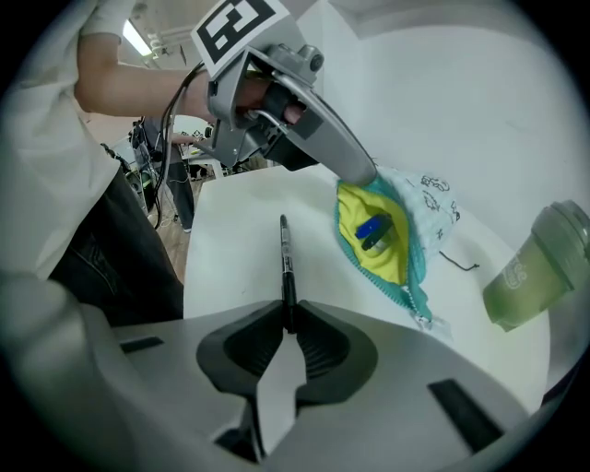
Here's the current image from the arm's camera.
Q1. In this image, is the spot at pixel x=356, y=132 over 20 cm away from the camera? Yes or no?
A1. Yes.

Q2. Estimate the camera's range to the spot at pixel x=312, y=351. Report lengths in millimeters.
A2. About 78 mm.

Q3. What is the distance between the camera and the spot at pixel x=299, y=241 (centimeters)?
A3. 16.9 cm or so.

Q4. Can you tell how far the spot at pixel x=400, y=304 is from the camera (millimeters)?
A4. Its depth is about 103 mm.

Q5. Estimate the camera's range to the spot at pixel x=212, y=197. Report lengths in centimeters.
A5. Around 26.8 cm.

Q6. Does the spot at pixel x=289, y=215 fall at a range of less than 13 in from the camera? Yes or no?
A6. Yes.

